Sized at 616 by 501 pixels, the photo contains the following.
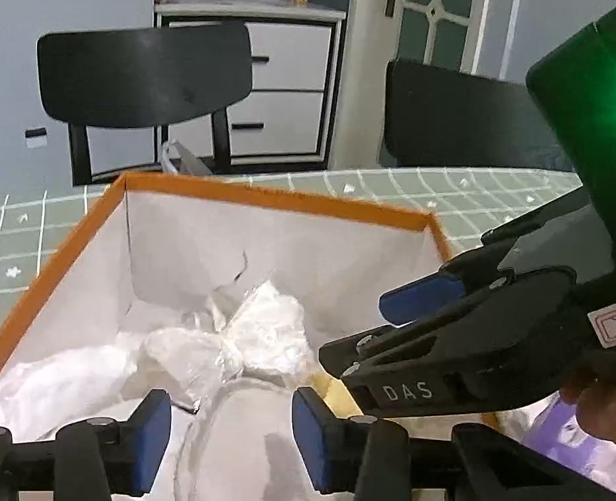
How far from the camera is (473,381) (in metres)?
0.123

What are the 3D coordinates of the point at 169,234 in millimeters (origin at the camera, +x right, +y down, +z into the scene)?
(-95, -12, 332)

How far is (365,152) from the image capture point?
6.787 ft

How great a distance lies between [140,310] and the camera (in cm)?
35.1

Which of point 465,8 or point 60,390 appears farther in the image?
point 465,8

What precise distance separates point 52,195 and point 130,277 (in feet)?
0.828

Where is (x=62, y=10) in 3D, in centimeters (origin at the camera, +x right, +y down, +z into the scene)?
(-78.8, -82.6, 137.5)

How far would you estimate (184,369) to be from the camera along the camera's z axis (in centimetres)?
25.4

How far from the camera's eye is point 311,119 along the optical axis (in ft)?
6.732

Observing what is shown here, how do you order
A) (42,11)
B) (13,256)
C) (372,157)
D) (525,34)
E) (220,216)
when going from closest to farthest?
(220,216) < (13,256) < (525,34) < (42,11) < (372,157)

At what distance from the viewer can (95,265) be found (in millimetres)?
280

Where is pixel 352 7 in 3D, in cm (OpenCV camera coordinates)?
(19.9, -94.8, 177.6)

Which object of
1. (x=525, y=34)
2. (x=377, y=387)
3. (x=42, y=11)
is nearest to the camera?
(x=377, y=387)

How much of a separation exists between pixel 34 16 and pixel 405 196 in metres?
1.450

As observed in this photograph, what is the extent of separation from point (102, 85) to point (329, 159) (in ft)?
4.665

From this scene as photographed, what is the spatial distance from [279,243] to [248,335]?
73mm

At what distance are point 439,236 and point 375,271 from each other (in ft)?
0.182

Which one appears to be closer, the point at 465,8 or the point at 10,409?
the point at 10,409

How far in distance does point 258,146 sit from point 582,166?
1998 mm

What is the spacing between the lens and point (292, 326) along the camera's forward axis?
0.985 ft

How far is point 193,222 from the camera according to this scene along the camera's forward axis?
1.079 ft

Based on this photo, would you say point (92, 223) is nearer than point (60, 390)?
No

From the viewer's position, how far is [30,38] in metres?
1.380
